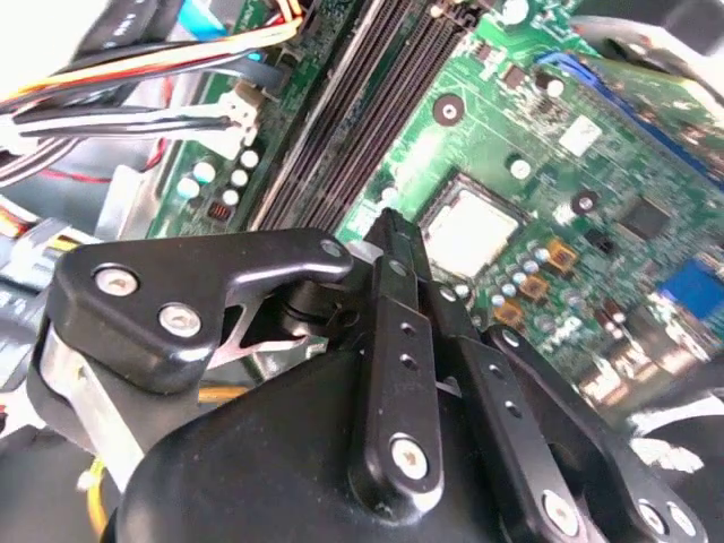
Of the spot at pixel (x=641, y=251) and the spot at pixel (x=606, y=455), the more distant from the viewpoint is the spot at pixel (x=641, y=251).
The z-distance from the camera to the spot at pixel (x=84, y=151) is 184 millimetres.
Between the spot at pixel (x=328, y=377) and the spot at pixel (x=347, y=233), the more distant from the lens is the spot at pixel (x=347, y=233).
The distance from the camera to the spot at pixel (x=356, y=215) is 193 millimetres.
